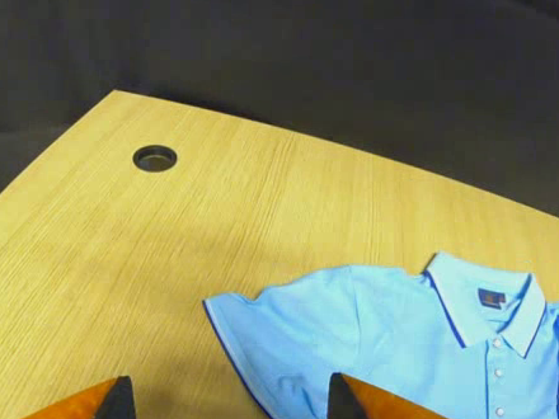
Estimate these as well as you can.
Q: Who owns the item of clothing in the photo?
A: Can't tell from the photo
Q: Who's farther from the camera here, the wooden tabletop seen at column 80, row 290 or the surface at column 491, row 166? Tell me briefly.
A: The surface at column 491, row 166 is further.
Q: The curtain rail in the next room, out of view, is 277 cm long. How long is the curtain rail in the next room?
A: 277 cm
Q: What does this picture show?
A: A light blue collared shirt lies on a wooden tabletop in front of a dark backdrop, with the orange and black tips of a gripper at the bottom edge.
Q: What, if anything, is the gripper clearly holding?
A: Nothing that can be seen
